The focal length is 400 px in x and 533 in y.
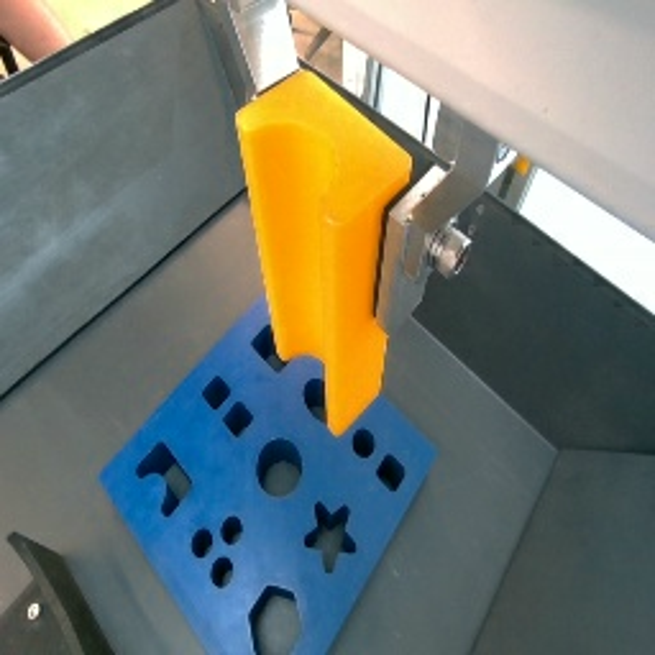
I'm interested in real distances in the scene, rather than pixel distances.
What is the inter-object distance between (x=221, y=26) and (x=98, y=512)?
486 millimetres

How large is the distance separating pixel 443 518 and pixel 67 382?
0.435m

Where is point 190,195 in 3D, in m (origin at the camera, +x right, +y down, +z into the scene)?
(-0.179, -0.137, 0.552)

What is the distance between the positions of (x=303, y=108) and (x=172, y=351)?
402 mm

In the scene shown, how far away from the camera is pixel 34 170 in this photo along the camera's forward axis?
1.509ft

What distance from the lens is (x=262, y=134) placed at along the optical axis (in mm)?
126

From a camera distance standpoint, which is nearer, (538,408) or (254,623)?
(254,623)

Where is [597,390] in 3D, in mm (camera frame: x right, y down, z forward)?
(270, 46, 385)

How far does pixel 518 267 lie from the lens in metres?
0.399

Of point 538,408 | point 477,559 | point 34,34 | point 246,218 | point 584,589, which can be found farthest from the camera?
point 34,34

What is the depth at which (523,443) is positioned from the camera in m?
0.441

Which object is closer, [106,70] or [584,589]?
[584,589]

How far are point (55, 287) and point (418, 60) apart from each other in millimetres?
515

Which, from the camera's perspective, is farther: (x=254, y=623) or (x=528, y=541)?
(x=528, y=541)

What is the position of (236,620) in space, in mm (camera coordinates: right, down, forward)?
(-68, 179, 321)

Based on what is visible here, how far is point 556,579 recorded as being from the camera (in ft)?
1.151

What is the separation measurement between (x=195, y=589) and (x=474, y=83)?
1.151 ft

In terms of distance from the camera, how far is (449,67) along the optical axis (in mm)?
73

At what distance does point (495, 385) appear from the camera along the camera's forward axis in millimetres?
463

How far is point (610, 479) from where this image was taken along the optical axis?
1.250 ft

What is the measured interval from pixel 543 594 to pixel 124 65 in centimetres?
64.2

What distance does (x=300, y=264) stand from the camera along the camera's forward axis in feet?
0.519

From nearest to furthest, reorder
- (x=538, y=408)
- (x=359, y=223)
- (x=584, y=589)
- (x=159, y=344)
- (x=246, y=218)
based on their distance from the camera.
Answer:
(x=359, y=223)
(x=584, y=589)
(x=538, y=408)
(x=159, y=344)
(x=246, y=218)
